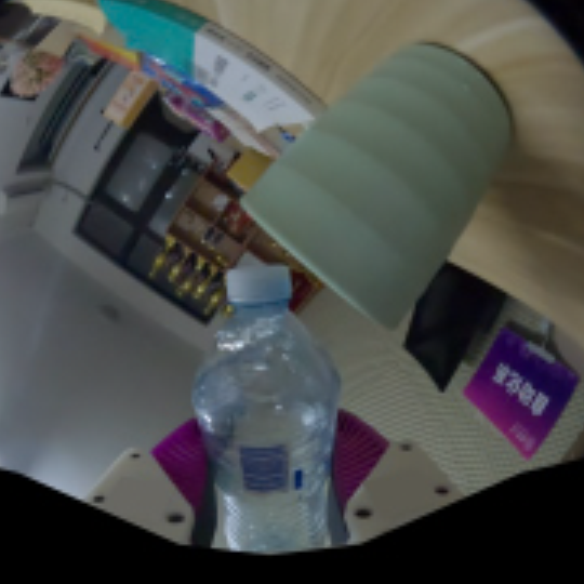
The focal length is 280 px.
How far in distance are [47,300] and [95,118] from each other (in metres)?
2.35

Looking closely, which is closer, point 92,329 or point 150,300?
point 92,329

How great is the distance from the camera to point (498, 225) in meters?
0.17

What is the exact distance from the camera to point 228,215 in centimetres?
295.9

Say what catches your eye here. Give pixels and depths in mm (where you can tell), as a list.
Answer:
- pale green paper cup [384,183]: 82 mm
- purple sign [517,390]
- clear plastic water bottle [264,416]

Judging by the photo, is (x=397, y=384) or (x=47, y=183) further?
(x=47, y=183)

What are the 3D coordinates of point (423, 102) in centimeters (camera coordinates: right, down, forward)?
(4.7, -6.6, 7.3)

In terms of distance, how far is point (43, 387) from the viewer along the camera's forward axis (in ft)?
5.60

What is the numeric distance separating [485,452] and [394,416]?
67.1 cm

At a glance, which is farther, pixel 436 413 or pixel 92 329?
pixel 92 329

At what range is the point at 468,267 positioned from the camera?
316 mm

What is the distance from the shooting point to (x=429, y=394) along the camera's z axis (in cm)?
140.3

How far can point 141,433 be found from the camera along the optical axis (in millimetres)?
2187

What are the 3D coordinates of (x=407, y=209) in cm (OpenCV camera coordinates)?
(3.7, -2.7, 8.4)

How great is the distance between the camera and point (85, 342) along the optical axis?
2.44 m

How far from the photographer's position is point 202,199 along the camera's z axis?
2892 mm

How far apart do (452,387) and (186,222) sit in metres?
2.96

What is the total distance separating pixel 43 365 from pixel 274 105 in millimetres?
2984
